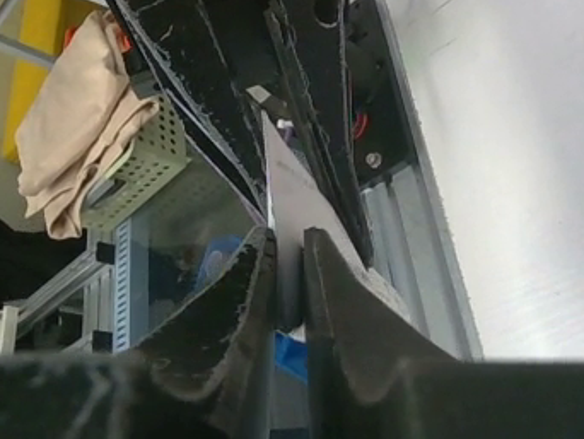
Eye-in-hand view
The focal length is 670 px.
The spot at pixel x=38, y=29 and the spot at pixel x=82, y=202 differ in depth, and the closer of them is the spot at pixel x=82, y=202.
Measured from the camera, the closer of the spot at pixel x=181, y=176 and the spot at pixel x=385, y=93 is the spot at pixel x=385, y=93.
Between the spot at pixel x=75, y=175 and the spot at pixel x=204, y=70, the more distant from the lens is the spot at pixel x=75, y=175.
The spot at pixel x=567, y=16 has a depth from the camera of 468 mm.
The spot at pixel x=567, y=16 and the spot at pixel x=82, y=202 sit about 618 mm from each other.
